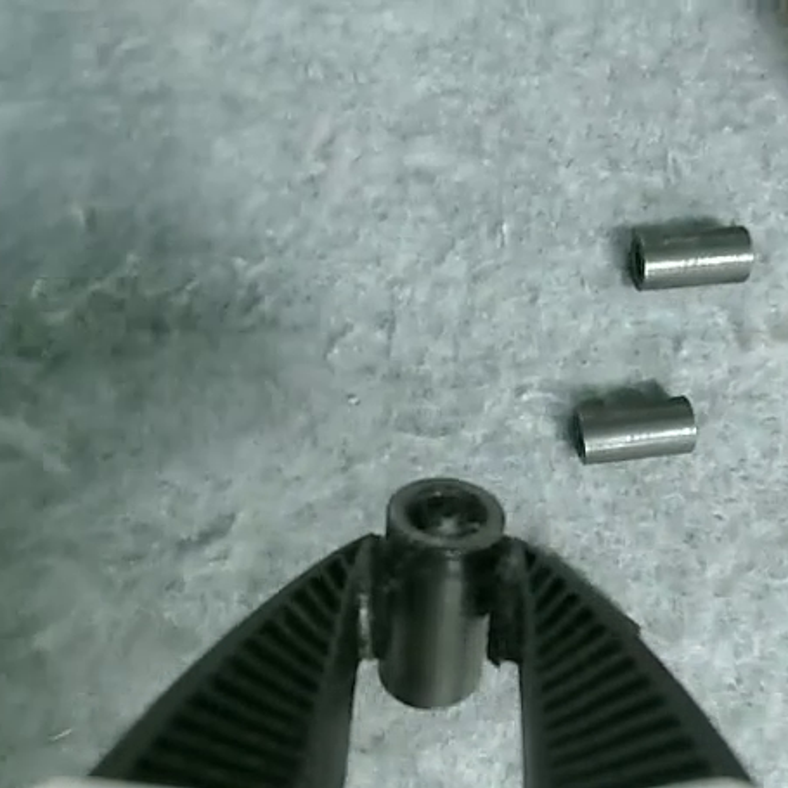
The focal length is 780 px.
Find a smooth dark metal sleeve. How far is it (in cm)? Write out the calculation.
Position in the image: (719, 255)
Edge pixels: (692, 235), (693, 285)
Apparent span = sqrt((693 - 692)^2 + (285 - 235)^2) = 50 px
Actual span: about 1.5 cm
Depth = focal length * actual span / apparent span = 780 * 1.5 / 50 = 23.4 cm
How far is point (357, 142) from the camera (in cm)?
25.5
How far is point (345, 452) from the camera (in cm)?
24.3
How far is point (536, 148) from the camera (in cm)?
25.5
